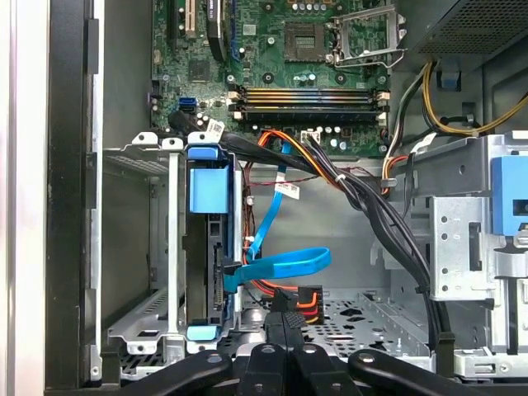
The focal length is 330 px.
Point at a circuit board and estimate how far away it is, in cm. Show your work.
Pixel: (283, 37)
Opposite edges: (153, 78), (388, 78)
Apparent span = 388 - 153 = 235 px
Real span ≈ 24.3 cm
Depth = focal length * real span / apparent span = 330 * 24.3 / 235 = 34.1 cm
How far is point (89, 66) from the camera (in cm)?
18.2
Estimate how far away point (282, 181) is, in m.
0.284
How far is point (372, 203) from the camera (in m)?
0.256
